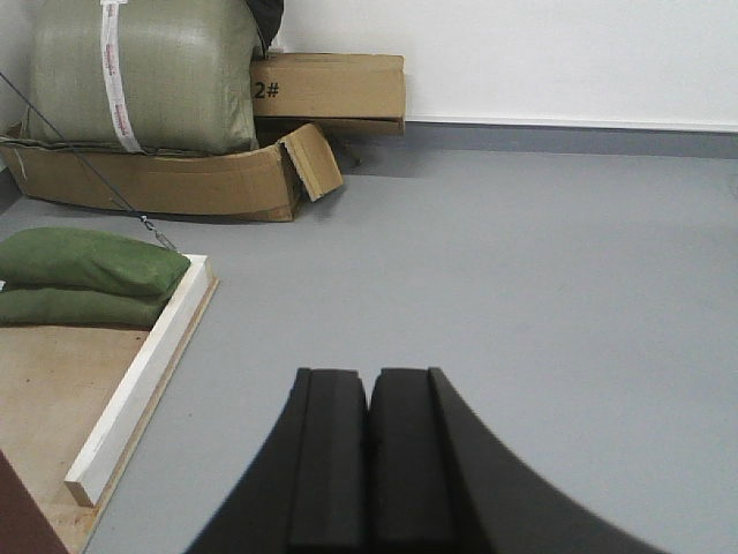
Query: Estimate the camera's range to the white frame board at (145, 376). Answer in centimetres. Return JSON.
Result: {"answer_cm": 122}
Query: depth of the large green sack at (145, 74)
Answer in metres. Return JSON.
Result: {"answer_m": 1.57}
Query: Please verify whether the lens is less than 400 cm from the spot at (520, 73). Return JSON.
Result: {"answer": true}
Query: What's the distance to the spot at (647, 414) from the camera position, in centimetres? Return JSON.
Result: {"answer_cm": 121}
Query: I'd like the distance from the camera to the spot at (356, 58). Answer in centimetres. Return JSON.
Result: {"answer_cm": 195}
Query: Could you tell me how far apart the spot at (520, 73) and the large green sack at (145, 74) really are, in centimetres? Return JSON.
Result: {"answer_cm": 124}
